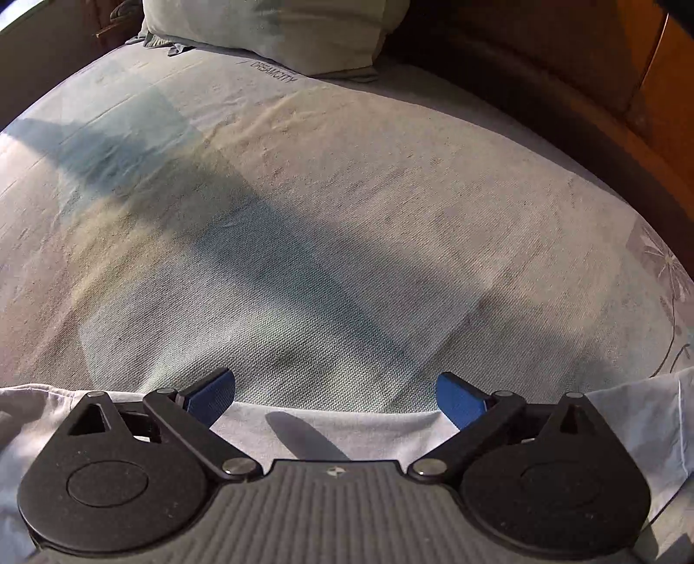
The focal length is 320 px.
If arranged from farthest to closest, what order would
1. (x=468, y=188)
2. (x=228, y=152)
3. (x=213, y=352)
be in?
(x=228, y=152)
(x=468, y=188)
(x=213, y=352)

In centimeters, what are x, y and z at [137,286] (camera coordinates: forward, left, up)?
(19.8, 14.0, 0.8)

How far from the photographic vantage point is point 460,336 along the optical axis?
175 mm

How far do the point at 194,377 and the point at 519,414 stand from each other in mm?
161

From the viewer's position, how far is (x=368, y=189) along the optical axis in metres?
0.232

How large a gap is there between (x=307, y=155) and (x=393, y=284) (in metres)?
0.139

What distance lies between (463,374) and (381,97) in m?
0.292

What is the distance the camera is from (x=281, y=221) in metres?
0.220

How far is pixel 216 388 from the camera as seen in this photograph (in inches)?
4.54

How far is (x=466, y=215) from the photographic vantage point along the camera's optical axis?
0.711ft

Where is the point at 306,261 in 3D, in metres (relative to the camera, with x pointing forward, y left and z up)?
(0.204, 0.019, 0.023)

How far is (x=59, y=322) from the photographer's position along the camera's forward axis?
0.185 m

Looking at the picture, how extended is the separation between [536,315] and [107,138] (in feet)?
1.648

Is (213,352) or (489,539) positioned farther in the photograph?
(213,352)

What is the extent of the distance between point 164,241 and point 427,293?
19.0 cm

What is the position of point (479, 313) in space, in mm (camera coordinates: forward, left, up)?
(181, -86, -9)

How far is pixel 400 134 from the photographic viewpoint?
26.4cm

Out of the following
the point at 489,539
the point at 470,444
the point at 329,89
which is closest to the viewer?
the point at 489,539

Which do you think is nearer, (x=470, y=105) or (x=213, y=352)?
(x=213, y=352)

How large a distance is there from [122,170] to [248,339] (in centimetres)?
25.1

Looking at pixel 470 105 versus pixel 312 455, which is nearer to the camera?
pixel 312 455

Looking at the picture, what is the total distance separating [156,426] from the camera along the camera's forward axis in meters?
0.074

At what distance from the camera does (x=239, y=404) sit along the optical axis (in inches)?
6.33
